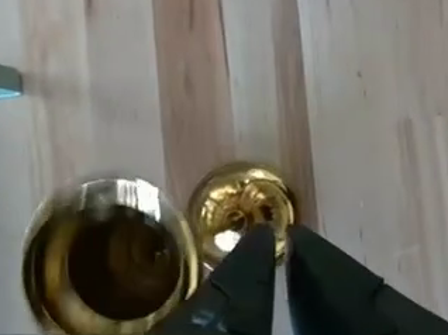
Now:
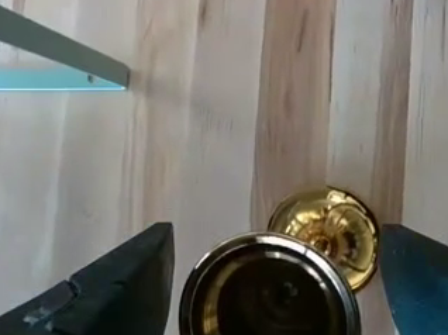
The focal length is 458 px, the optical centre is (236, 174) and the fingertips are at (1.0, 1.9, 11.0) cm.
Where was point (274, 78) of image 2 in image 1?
[170, 60]
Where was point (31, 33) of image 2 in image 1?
out of view
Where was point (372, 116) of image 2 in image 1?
[271, 85]
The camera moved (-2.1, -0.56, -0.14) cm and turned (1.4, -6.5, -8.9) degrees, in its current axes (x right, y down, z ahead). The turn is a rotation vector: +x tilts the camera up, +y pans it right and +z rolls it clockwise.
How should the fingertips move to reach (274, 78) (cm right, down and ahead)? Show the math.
Same point in image 1: (170, 60)
Lens distortion: small
Without the rotation = (170, 60) rotated by (-1.4, 6.5, 8.9) degrees = (240, 68)
Disparity in x = 240 - 274 = -34 px
Pixels from centre = 240 - 236 = 4 px
Depth = (focal length * move right - pixels from centre * move ahead) / disparity = (458 * (-2.1) - 4 * (-0.14)) / (-34) = (-961.8 - (-0.56)) / (-34) = -961.24 / (-34) = 28.3 cm
Right of the camera = (x - centre x) * depth / focal length = (274 - 236) * 28.3 / 458 = 2.3 cm
Down from the camera = (y - centre y) * depth / focal length = (78 - 174) * 28.3 / 458 = -5.9 cm
Offset = (right, down, depth) - fingertips = (2.3, -5.9, 28.3) - (1.0, 1.9, 11.0) = (1.3, -7.8, 17.3) cm
Between the fingers? no
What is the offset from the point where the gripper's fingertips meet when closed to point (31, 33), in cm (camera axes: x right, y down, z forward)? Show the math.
Same point in image 1: out of view, so can't triangulate
Depth ≈ 21.2 cm
Right of the camera = (x - centre x) * depth / focal length = (31 - 236) * 21.2 / 458 = -9.5 cm
Down from the camera = (y - centre y) * depth / focal length = (33 - 174) * 21.2 / 458 = -6.5 cm
Offset = (right, down, depth) - fingertips = (-9.5, -6.5, 21.2) - (1.0, 1.9, 11.0) = (-10.5, -8.4, 10.2) cm
Between the fingers? no
